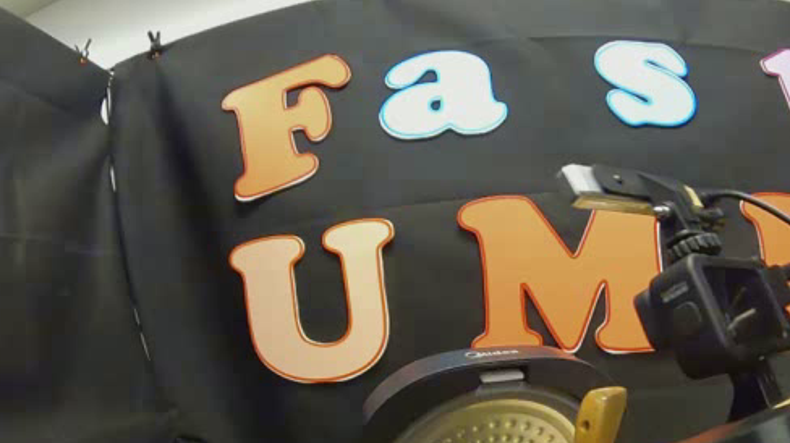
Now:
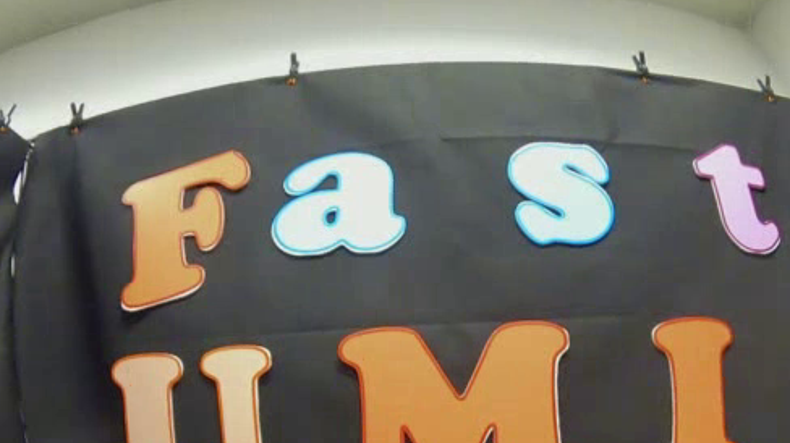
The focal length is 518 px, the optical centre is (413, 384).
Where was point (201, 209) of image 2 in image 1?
[306, 106]
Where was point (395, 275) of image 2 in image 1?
[502, 152]
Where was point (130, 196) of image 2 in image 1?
[230, 102]
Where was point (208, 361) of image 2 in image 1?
[330, 236]
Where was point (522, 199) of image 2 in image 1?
[611, 88]
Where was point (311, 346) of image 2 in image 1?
[430, 216]
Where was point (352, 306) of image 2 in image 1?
[464, 180]
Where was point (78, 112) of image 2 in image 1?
[155, 39]
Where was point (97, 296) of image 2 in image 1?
[206, 195]
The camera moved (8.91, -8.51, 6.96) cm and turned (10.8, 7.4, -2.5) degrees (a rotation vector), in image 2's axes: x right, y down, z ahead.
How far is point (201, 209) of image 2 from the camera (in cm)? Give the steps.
In image 1: (306, 106)
Lens distortion: too large to triangulate
Depth by eye ≈ 81.7 cm
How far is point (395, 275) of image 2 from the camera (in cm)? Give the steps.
In image 1: (502, 152)
Lens distortion: too large to triangulate
Depth by eye ≈ 79.4 cm
